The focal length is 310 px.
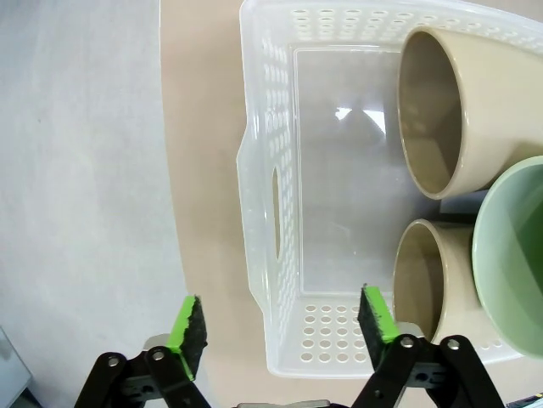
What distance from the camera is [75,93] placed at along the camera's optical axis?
1.065m

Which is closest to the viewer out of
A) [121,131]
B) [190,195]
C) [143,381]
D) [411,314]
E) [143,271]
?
[143,381]

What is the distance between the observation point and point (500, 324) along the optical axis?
0.377ft

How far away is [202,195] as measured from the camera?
0.222 metres

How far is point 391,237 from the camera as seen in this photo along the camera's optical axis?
0.211 m

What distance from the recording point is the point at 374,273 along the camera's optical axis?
22.5 centimetres

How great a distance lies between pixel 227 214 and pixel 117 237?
4.166 ft

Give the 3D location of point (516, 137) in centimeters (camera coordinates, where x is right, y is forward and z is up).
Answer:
(10.0, 9.5, 2.9)

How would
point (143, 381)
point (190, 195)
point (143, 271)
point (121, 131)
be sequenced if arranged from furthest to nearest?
1. point (143, 271)
2. point (121, 131)
3. point (190, 195)
4. point (143, 381)

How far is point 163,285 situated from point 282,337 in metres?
1.287

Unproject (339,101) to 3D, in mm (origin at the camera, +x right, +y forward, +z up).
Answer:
(43, 182, 67)

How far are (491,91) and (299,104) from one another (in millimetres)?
118

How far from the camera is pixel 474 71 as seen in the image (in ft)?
0.304

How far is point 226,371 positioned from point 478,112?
1.045 ft

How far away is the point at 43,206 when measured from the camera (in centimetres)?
131.6

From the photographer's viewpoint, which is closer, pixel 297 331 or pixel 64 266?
pixel 297 331

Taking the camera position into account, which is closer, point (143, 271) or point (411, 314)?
point (411, 314)

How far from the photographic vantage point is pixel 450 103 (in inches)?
5.80

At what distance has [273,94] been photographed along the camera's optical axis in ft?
0.490

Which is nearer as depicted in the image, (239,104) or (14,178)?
(239,104)

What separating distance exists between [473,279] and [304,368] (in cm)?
11.7

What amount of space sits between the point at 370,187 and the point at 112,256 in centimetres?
143.4

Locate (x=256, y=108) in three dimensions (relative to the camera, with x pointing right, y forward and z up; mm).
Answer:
(-6, 127, 43)
